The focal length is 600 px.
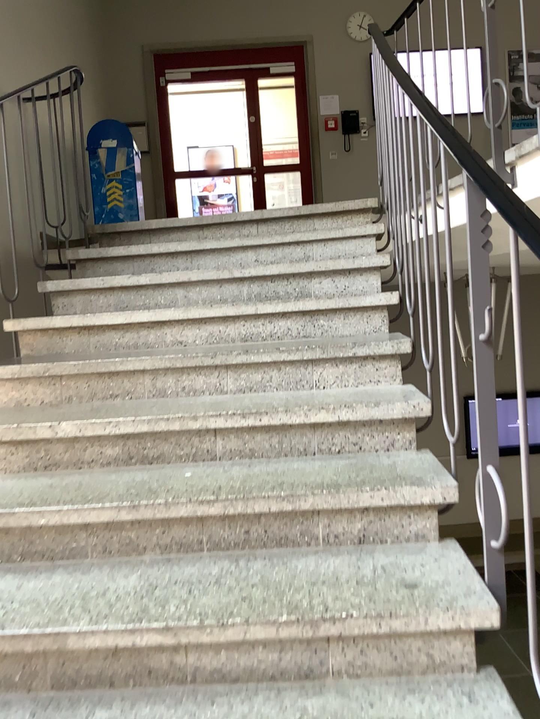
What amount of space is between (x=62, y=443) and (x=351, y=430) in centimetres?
92

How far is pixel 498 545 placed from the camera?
4.17ft

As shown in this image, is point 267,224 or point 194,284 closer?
point 194,284

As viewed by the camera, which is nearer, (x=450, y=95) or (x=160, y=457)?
(x=160, y=457)

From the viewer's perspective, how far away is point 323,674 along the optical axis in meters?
1.24

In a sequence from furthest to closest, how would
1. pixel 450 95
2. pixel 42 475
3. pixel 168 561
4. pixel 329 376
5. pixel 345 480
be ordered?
pixel 450 95
pixel 329 376
pixel 42 475
pixel 345 480
pixel 168 561

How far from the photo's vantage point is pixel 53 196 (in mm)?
3143

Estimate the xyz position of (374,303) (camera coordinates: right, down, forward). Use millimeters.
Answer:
(427, -196, 2430)

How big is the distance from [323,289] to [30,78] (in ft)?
8.09

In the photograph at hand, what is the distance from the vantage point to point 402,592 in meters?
1.29

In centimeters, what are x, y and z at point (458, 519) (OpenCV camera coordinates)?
(50, 45, 159)

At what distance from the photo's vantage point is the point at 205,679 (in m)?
1.26

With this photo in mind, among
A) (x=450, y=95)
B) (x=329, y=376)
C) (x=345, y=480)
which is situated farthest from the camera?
(x=450, y=95)

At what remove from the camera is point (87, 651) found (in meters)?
1.28

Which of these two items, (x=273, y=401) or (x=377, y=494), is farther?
(x=273, y=401)

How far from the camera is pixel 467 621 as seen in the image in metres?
1.24

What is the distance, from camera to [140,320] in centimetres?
246

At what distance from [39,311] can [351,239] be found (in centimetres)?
164

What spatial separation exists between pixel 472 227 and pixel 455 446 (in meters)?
0.61

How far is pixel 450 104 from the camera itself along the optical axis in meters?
2.63

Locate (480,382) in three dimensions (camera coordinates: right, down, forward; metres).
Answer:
(0.46, 0.07, 1.30)

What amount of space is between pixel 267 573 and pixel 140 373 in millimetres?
1017

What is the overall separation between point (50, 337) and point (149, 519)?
48.0 inches
